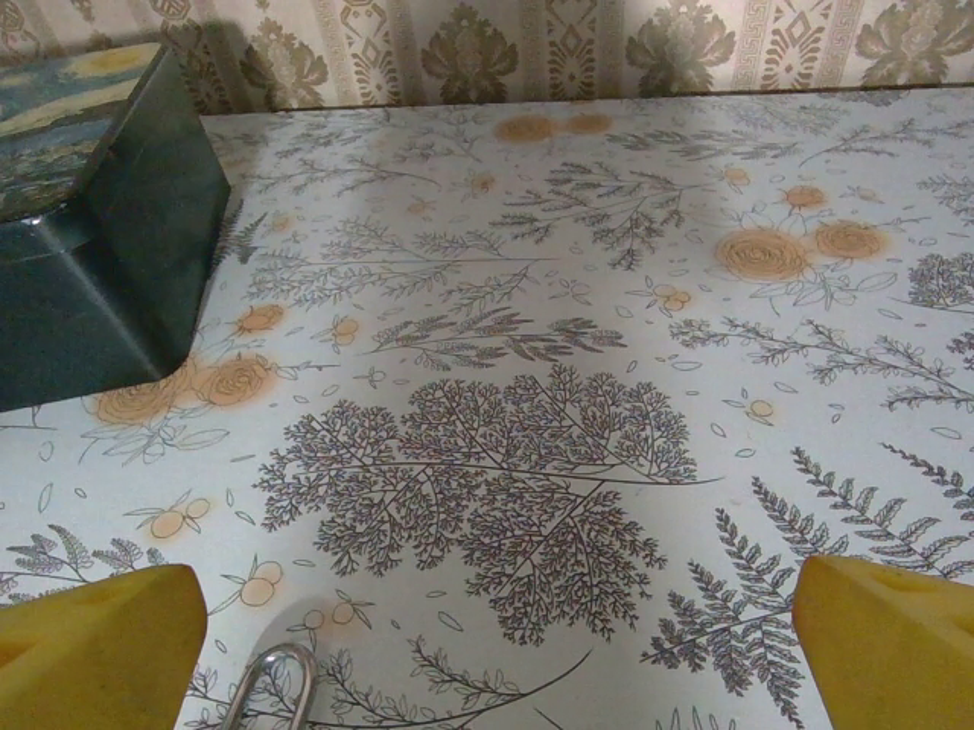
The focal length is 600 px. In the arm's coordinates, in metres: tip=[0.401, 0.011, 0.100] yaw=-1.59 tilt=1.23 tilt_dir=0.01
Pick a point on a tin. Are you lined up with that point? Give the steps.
Tin: at (96, 228)
Spot straight below the gripper: below the image
Error right in the image ≈ -0.145 m
Error up in the image ≈ 0.148 m
Image right, in the arm's axes = (cos(yaw), sin(yaw)) = (cos(-1.59), sin(-1.59)) = (-0.019, -1.000)
Image up, in the arm's axes = (-sin(yaw), cos(yaw)) = (1.000, -0.019)
Move = error right * image right + error up * image up = -0.145 * (-0.019, -1.000) + 0.148 * (1.000, -0.019) = (0.151, 0.142) m
Target = tip + move = (0.401, 0.011) + (0.151, 0.142) = (0.552, 0.153) m
Length of the move = sqrt(0.151^2 + 0.142^2) = 0.207 m
Lined up (within 0.02 m)? 0.207 >= 0.02, so no
